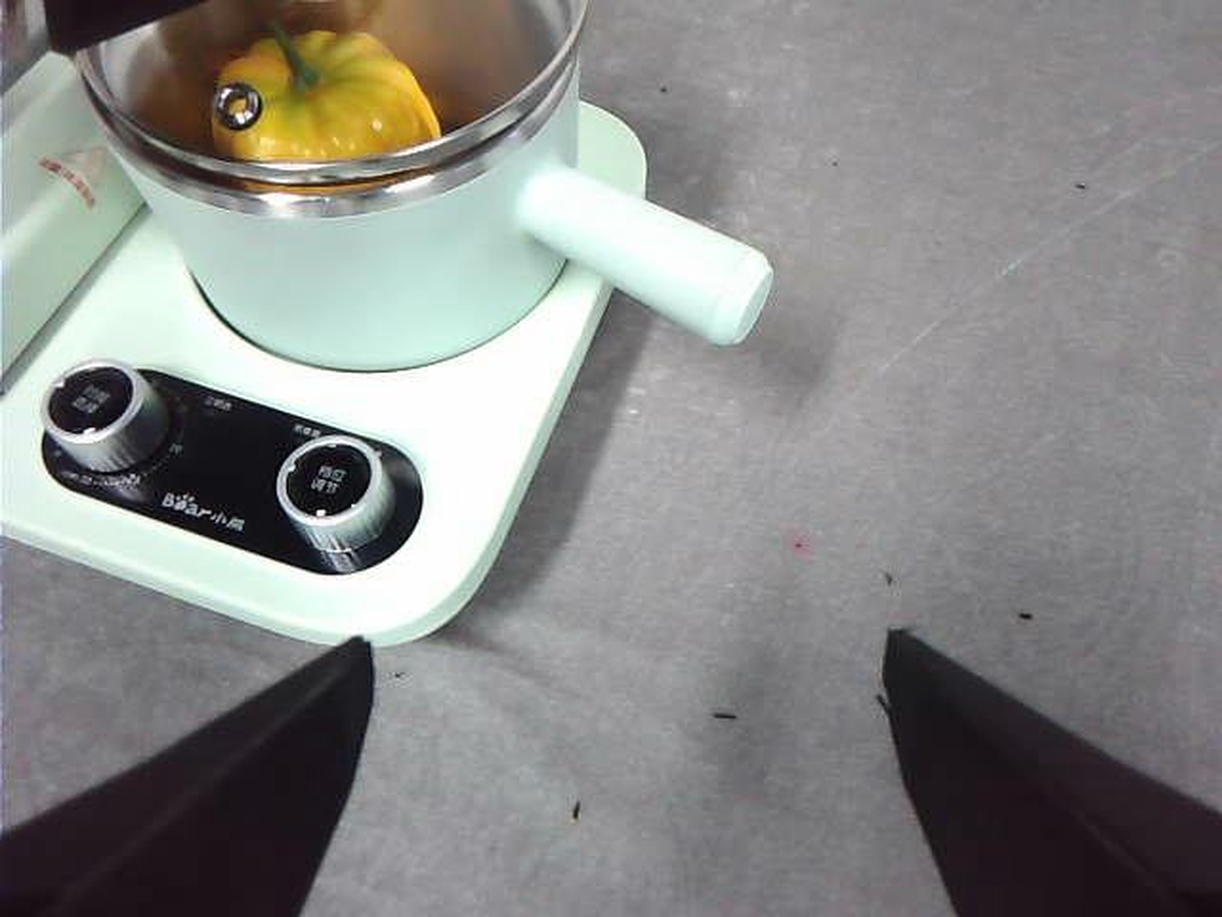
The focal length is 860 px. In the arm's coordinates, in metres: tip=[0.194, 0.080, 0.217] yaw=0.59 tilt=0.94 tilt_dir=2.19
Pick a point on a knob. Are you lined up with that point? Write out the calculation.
Knob: at (104, 415)
Going straight down, the gripper lands at: (644, 862)
Gap right in the image ≈ -0.174 m
Gap up in the image ≈ 0.120 m
Image right, in the arm's axes = (cos(yaw), sin(yaw)) = (cos(0.59), sin(0.59)) = (0.831, 0.556)
Image up, in the arm's axes = (-sin(yaw), cos(yaw)) = (-0.556, 0.831)
Move = gap right · image right + gap up · image up = -0.174 · (0.831, 0.556) + 0.120 · (-0.556, 0.831) = (-0.211, 0.003) m
Goal = tip + move = (0.194, 0.080) + (-0.211, 0.003) = (-0.017, 0.083) m
Distance to move = √((-0.211)² + 0.003²) = 0.211 m
Lined up (within 0.02 m)? 0.211 ≥ 0.02, so no
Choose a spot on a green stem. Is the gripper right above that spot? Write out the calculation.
Green stem: at (308, 75)
Going straight down, the gripper lands at: (644, 862)
Gap right in the image ≈ -0.120 m
Gap up in the image ≈ 0.243 m
Image right, in the arm's axes = (cos(yaw), sin(yaw)) = (cos(0.59), sin(0.59)) = (0.831, 0.556)
Image up, in the arm's axes = (-sin(yaw), cos(yaw)) = (-0.556, 0.831)
Move = gap right · image right + gap up · image up = -0.120 · (0.831, 0.556) + 0.243 · (-0.556, 0.831) = (-0.235, 0.135) m
Goal = tip + move = (0.194, 0.080) + (-0.235, 0.135) = (-0.041, 0.215) m
Distance to move = √((-0.235)² + 0.135²) = 0.271 m
Lined up (within 0.02 m)? 0.271 ≥ 0.02, so no
